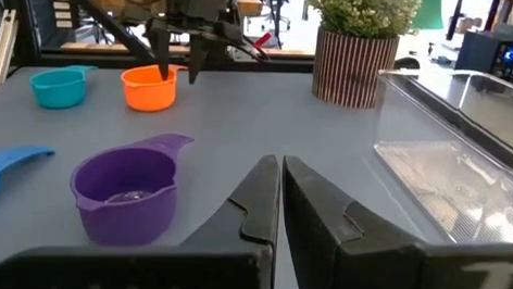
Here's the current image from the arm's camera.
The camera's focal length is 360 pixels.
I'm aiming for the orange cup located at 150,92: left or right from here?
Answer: left
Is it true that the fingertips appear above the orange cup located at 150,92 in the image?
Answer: no
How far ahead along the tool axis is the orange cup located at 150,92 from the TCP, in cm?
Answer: 38.1 cm
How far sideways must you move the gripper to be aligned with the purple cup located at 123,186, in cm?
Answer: left by 12.7 cm
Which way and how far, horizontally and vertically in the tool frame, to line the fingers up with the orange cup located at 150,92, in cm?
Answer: left by 15.2 cm, down by 8.7 cm
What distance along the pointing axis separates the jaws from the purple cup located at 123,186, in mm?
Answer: 185 mm
